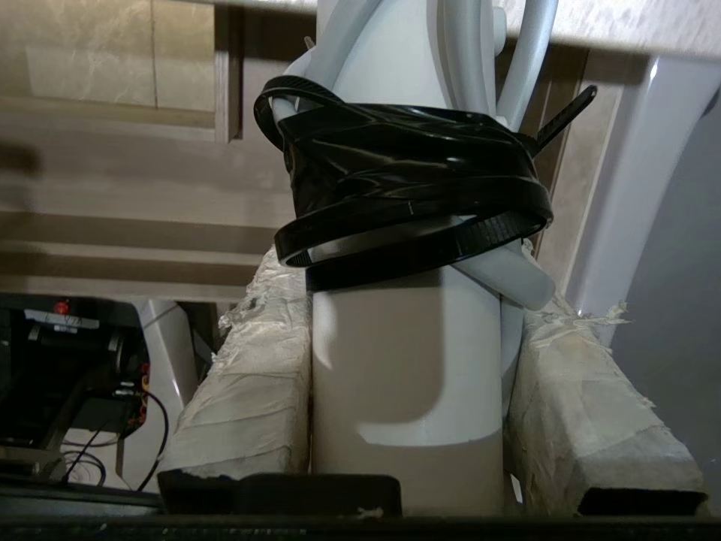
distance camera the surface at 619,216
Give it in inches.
roughly 20.2 inches
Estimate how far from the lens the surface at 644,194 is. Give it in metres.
roughly 0.510 metres
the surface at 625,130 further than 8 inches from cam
yes
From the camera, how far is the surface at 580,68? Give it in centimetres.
roughly 46.6 centimetres
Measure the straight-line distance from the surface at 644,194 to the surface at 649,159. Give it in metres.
roughly 0.037 metres
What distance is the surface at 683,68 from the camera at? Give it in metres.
roughly 0.462 metres
